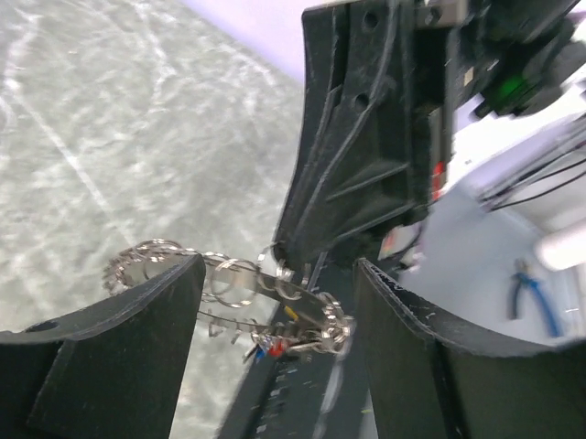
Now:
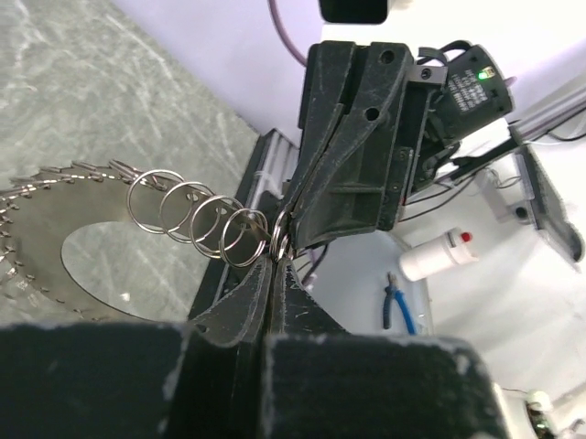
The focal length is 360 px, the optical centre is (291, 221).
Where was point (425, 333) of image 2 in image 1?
[574, 332]
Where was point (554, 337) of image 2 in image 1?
out of view
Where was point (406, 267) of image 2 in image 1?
[544, 253]
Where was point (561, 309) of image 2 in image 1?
out of view
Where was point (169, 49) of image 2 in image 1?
[273, 62]
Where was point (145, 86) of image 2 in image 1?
[250, 96]
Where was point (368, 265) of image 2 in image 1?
[491, 250]
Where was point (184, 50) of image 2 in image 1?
[285, 60]
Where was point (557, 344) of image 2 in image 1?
out of view
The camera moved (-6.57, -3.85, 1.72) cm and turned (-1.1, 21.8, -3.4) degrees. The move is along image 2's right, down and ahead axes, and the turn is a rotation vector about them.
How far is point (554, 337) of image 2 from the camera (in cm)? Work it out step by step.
In image 1: out of view, so can't triangulate
Depth ≈ 130.8 cm
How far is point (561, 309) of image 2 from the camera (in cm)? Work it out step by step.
In image 1: out of view, so can't triangulate
Depth ≈ 119.6 cm
